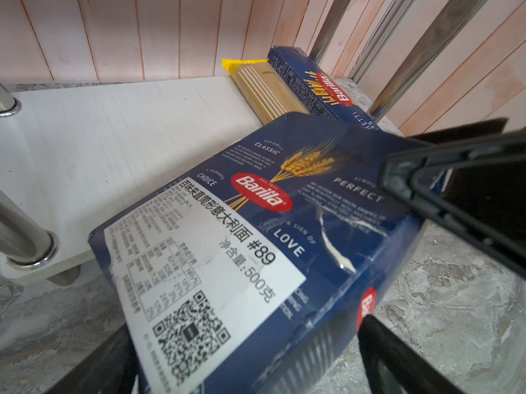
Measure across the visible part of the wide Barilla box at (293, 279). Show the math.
True span ≈ 14.8 cm
Edges: (220, 151), (337, 356)
Span in the image = √((337 − 220)² + (356 − 151)²) = 236 px
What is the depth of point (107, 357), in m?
0.071
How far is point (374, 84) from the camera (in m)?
0.686
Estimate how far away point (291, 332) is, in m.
0.077
